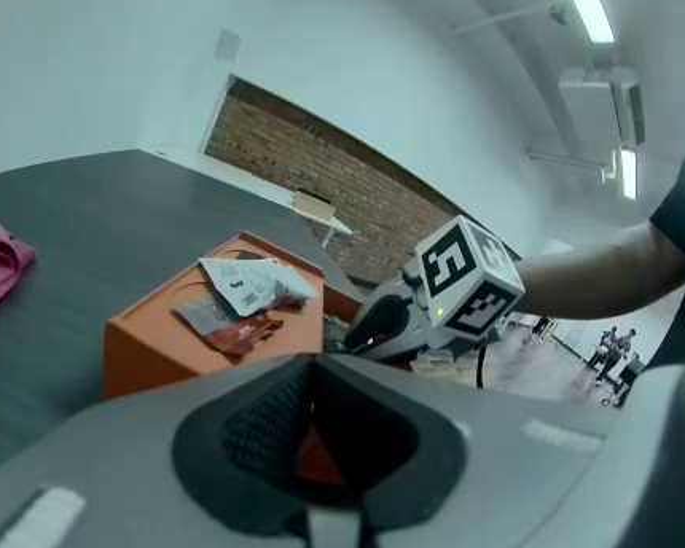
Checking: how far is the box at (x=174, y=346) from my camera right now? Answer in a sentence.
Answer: The z-distance from the camera to the box at (x=174, y=346) is 125 mm.
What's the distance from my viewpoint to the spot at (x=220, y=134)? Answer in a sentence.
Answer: Judging by eye, the spot at (x=220, y=134) is 1491 mm from the camera.
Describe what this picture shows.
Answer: A tilted wide-angle view of a bright room shows an orange box with crumpled packets on top on a dark table, with a person's arm and a second gripper carrying a marker cube beside it.
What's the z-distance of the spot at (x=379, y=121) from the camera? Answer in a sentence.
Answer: From where the picture was taken, the spot at (x=379, y=121) is about 1806 mm away.
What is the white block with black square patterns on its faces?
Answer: It is a cube covered in printed black-and-white markers, attached to a hand-held gripper.
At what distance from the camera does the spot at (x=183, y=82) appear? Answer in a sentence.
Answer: In this image, the depth of the spot at (x=183, y=82) is roughly 839 mm.
